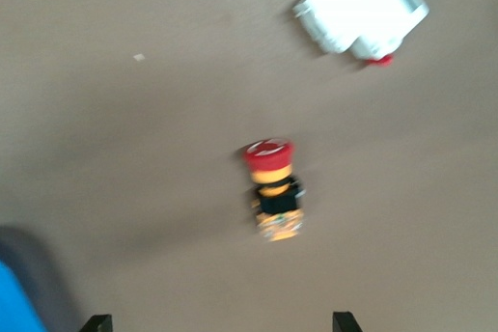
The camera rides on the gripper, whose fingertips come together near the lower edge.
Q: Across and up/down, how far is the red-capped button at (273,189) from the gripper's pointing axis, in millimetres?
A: right: 33 mm; up: 40 mm
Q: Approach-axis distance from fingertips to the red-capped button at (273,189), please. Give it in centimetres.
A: 13.4 cm
